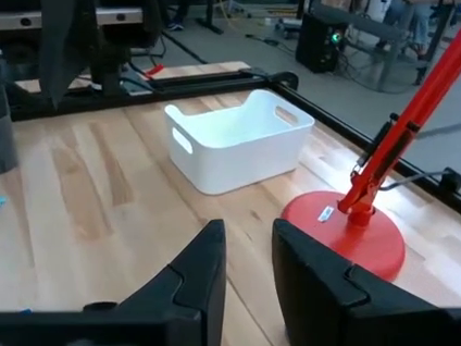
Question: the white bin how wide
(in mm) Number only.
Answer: 209

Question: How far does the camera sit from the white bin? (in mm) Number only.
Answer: 450

